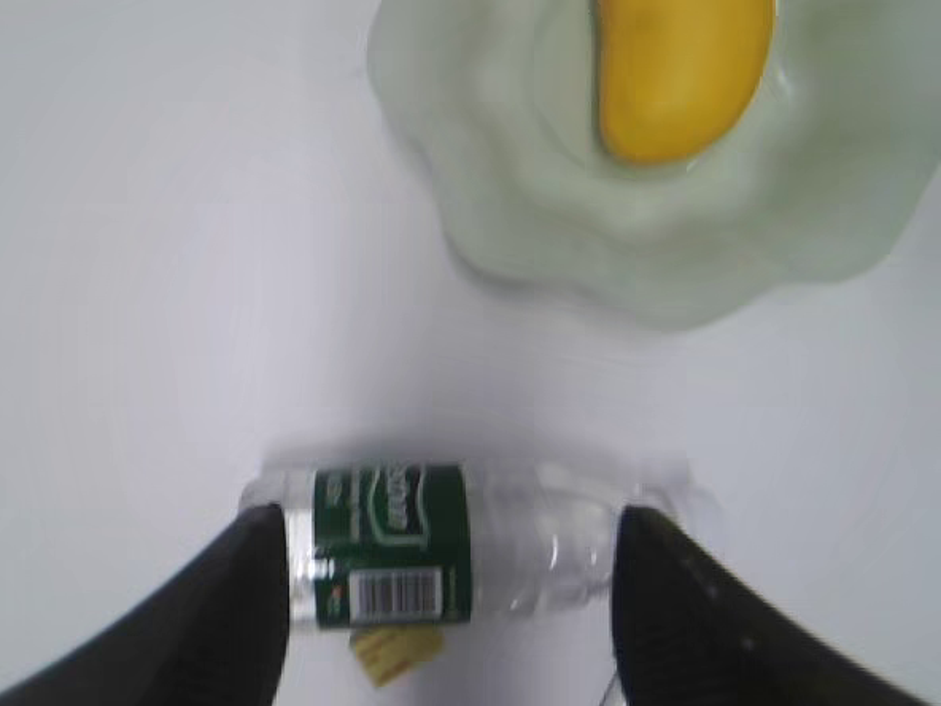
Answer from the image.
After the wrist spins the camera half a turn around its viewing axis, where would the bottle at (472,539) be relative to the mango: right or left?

right

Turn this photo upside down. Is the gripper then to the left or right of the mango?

right

